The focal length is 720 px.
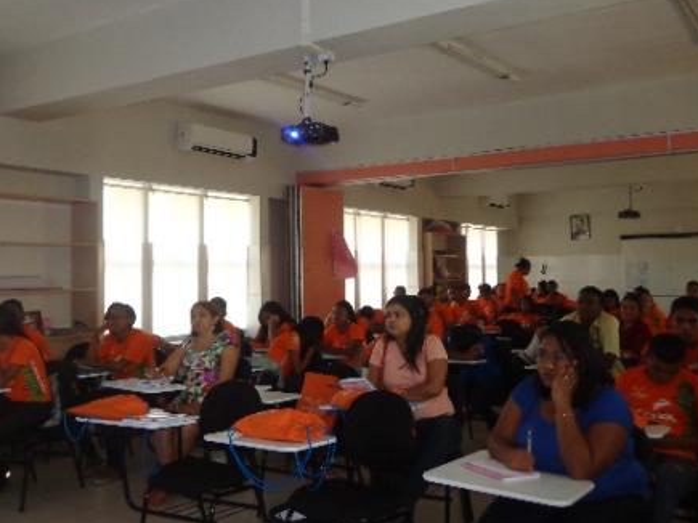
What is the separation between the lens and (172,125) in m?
7.59

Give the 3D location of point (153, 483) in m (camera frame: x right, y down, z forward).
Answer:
(-0.92, 1.05, 3.41)

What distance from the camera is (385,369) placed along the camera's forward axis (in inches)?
154

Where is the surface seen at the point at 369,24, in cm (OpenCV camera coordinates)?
(11, -129, 389)

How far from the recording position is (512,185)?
38.6 feet

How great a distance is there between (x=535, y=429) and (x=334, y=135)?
9.49 feet

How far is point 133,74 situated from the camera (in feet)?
16.3

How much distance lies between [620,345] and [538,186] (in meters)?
6.03

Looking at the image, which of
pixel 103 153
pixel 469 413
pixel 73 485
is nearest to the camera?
pixel 73 485

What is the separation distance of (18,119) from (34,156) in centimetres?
34

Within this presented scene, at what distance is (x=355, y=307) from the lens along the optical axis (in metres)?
11.0

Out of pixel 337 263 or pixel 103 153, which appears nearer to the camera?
pixel 103 153

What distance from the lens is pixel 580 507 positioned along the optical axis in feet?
8.03

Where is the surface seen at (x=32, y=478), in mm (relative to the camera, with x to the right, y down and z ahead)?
(-2151, 1479, 4922)

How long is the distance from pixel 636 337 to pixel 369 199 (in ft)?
18.6

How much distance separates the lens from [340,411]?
11.8 ft

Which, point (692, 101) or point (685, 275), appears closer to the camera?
point (692, 101)

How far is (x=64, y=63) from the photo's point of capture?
5438 mm

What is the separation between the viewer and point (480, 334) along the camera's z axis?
20.2 ft

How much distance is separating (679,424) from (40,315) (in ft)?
17.3

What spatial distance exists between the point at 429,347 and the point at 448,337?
8.89 ft

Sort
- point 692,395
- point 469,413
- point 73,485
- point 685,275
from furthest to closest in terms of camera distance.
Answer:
point 685,275, point 469,413, point 73,485, point 692,395
